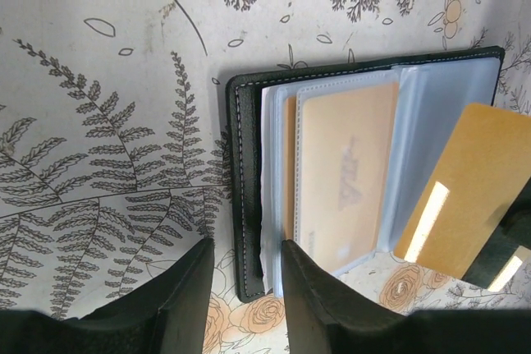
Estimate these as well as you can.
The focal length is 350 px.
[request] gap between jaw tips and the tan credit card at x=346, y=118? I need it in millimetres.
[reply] 65mm
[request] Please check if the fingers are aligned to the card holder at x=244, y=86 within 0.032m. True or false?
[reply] false
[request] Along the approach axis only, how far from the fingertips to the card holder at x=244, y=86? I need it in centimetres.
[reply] 2.8cm
